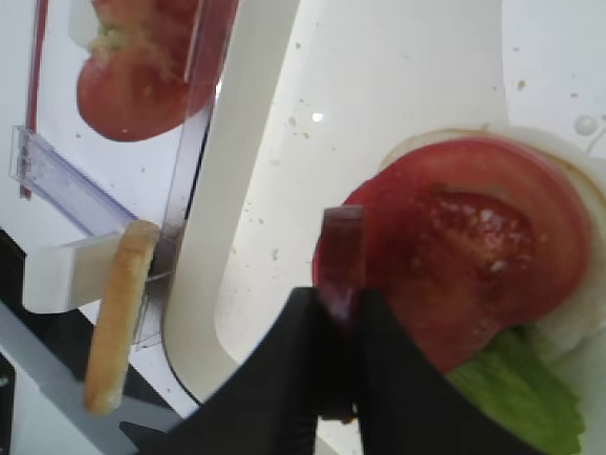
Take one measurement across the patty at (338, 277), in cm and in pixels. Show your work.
Actual size ≈ 2.7 cm
Edge pixels: (338, 207), (338, 323)
Apparent size = 323 - 207 = 116 px
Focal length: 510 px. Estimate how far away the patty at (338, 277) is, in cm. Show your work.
Distance = focal length · actual size / apparent size = 510 · 2.7 / 116 = 11.9 cm
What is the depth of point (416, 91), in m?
0.181
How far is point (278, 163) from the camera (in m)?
0.223
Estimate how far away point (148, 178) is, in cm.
28.3
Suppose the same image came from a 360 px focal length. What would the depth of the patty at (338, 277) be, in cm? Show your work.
Distance = focal length · actual size / apparent size = 360 · 2.7 / 116 = 8.4 cm
